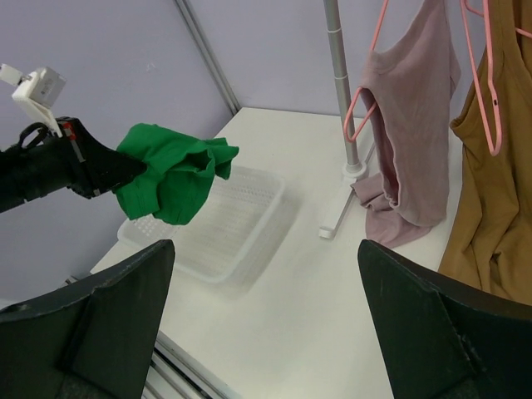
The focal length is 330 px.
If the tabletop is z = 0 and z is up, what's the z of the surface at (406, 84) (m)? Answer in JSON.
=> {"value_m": 0.285}
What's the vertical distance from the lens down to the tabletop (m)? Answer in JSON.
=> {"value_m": 0.550}
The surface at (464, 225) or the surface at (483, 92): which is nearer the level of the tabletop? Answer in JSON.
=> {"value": "surface at (464, 225)"}
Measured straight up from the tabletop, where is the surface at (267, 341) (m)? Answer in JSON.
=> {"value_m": 0.000}
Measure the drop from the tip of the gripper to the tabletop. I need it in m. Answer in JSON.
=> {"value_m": 0.434}
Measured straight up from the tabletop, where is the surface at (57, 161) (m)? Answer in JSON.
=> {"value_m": 0.404}
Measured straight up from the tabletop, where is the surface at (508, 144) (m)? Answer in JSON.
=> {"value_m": 0.138}
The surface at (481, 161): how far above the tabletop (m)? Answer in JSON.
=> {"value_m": 0.111}
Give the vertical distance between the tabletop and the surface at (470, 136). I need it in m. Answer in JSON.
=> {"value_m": 0.157}
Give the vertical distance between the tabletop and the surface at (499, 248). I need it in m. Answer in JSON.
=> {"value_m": 0.040}
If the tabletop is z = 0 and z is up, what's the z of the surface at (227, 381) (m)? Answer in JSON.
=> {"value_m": 0.000}
